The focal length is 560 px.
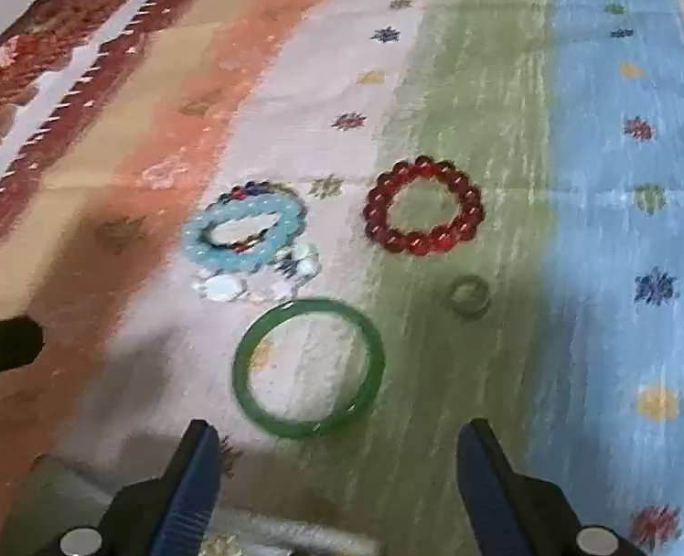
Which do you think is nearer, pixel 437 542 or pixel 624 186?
pixel 437 542

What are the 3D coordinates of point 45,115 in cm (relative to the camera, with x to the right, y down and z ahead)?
(-31.3, -17.4, 51.8)

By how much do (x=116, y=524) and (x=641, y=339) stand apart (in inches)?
9.02

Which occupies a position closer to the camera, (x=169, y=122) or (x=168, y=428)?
(x=168, y=428)

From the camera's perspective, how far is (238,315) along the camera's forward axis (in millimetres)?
293

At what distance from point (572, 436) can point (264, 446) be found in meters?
0.135

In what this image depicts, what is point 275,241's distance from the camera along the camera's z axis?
0.319 metres

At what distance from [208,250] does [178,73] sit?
0.242 meters

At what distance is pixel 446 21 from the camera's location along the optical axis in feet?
1.405

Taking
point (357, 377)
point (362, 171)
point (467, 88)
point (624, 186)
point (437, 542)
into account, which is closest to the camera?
point (437, 542)

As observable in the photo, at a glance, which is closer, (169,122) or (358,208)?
(358,208)

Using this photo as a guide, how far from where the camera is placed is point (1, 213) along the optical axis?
1.392ft

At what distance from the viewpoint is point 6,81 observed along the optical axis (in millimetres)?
602

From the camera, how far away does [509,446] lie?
0.218 m

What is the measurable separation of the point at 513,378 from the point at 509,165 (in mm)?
136

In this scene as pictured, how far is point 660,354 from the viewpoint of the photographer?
222 mm

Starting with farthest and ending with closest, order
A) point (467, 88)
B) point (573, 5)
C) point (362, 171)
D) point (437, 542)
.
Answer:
point (573, 5)
point (467, 88)
point (362, 171)
point (437, 542)

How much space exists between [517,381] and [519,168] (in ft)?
0.444

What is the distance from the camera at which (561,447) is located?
0.691ft

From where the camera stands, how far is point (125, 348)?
0.965 ft

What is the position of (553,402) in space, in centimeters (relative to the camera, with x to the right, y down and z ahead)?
(9.0, 5.3, 22.4)

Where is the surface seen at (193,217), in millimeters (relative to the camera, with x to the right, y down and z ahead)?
(-95, -39, 350)

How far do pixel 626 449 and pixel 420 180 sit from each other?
18.8 centimetres
